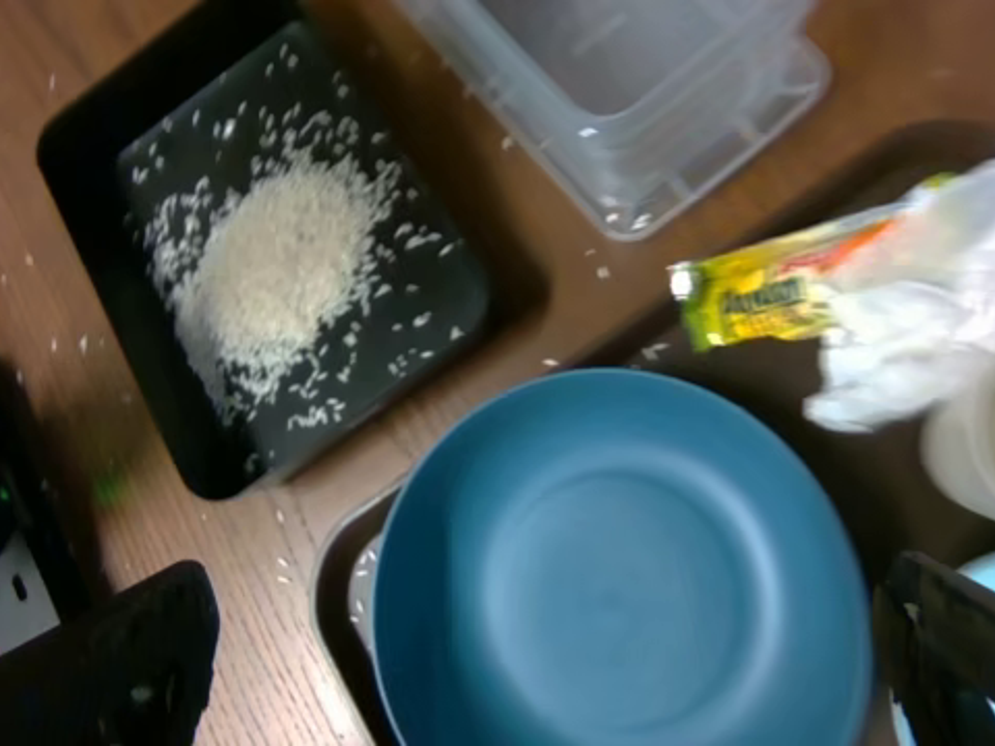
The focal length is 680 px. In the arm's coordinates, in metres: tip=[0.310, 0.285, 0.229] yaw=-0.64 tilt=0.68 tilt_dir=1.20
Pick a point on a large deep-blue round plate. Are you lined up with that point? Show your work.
Large deep-blue round plate: at (620, 601)
Where the gripper would land if it went straight down: (638, 552)
Error right in the picture ≈ -0.009 m
Error up in the picture ≈ -0.023 m
Picture right, in the arm's axes = (cos(yaw), sin(yaw)) = (cos(-0.64), sin(-0.64)) = (0.802, -0.597)
Picture up, in the arm's axes = (-sin(yaw), cos(yaw)) = (0.597, 0.802)
Move = error right × picture right + error up × picture up = -0.009 × (0.802, -0.597) + (-0.023) × (0.597, 0.802) = (-0.021, -0.013) m
Target = tip + move = (0.310, 0.285) + (-0.021, -0.013) = (0.289, 0.272) m
Length of the move = √((-0.021)² + (-0.013)²) = 0.025 m
Lined up (within 0.02 m)? 0.025 ≥ 0.02, so no
